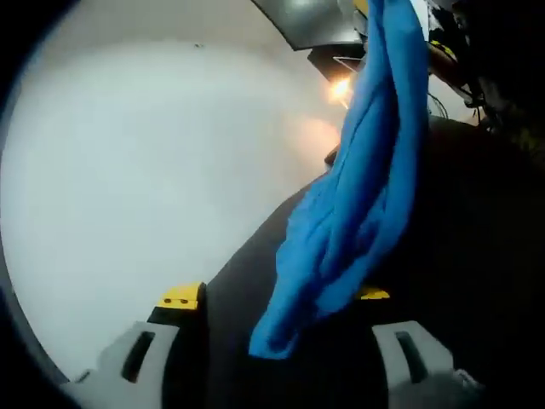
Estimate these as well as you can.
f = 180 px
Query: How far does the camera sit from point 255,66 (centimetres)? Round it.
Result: 148
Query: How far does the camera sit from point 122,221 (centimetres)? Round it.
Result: 40
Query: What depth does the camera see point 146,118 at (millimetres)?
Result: 571
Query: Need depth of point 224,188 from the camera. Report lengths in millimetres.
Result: 707
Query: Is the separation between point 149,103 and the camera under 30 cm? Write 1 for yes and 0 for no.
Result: 0
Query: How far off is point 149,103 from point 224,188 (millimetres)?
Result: 586
